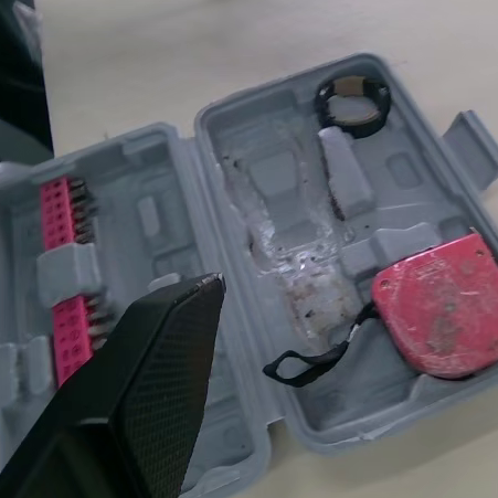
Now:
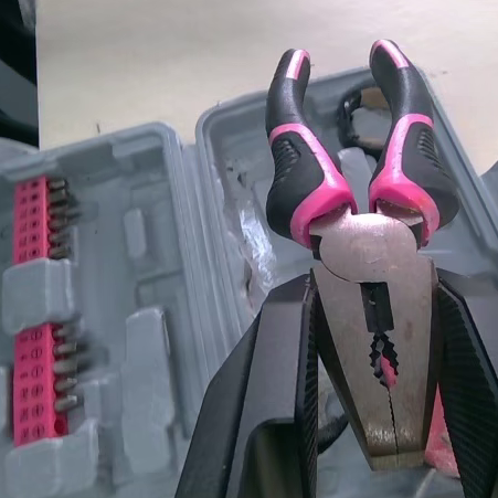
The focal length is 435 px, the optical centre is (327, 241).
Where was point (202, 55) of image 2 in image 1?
[192, 68]
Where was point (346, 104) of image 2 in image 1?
[321, 92]
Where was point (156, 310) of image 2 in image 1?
[174, 274]
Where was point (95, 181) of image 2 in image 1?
[108, 179]
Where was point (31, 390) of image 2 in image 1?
[71, 351]
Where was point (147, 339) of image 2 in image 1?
hidden
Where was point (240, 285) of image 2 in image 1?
[244, 246]
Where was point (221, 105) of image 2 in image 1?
[214, 103]
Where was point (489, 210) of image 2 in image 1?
[452, 163]
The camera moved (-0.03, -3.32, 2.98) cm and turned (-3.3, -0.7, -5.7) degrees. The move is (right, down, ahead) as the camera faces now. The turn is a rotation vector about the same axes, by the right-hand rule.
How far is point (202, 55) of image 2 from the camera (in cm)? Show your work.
In image 1: (192, 68)
Lens distortion: small
With the camera's turn undone = (192, 68) rotated by (3.3, 0.7, 5.7) degrees = (214, 26)
Disparity in y = 26 - 55 = -29 px
Pixels from centre = 26 - 241 = -215 px
Depth = (focal length × move down - pixels from centre × move ahead) / disparity = (435 × (-3.32) - (-215) × 2.98) / (-29) = (-1444.2 - (-640.7)) / (-29) = -803.5 / (-29) = 27.7 cm
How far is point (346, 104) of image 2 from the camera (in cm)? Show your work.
In image 1: (321, 92)
Lens distortion: small
With the camera's turn undone = (321, 92) rotated by (3.3, 0.7, 5.7) degrees = (343, 64)
Disparity in y = 64 - 104 = -40 px
Pixels from centre = 64 - 241 = -177 px
Depth = (focal length × move down - pixels from centre × move ahead) / disparity = (435 × (-3.32) - (-177) × 2.98) / (-40) = (-1444.2 - (-527.46)) / (-40) = -916.74 / (-40) = 22.9 cm
